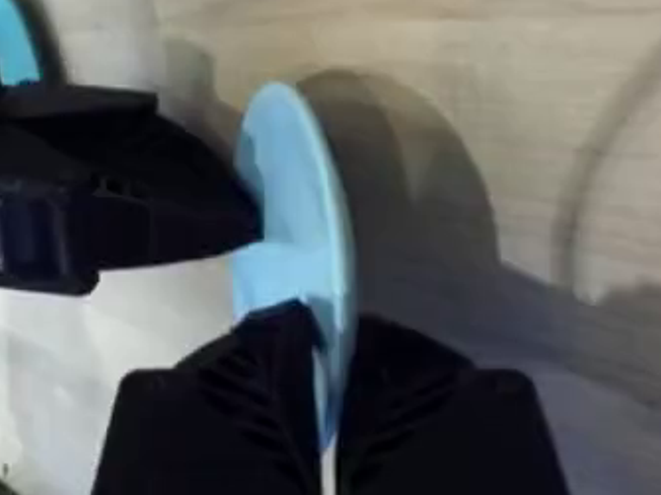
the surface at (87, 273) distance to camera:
22 cm
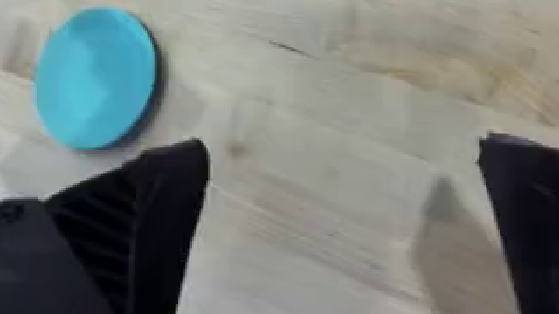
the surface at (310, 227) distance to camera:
44 cm
